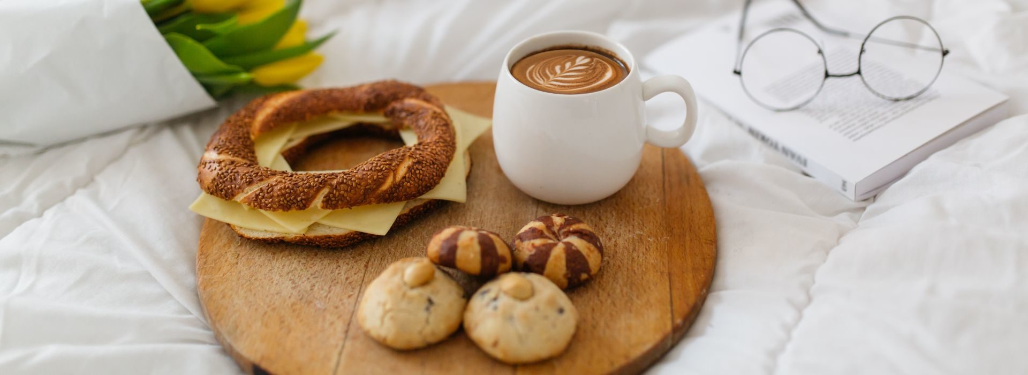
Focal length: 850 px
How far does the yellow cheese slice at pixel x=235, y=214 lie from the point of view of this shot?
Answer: 19.5 inches.
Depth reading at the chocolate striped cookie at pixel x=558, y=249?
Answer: 17.4 inches.
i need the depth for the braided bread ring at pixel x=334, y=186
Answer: 18.6 inches.
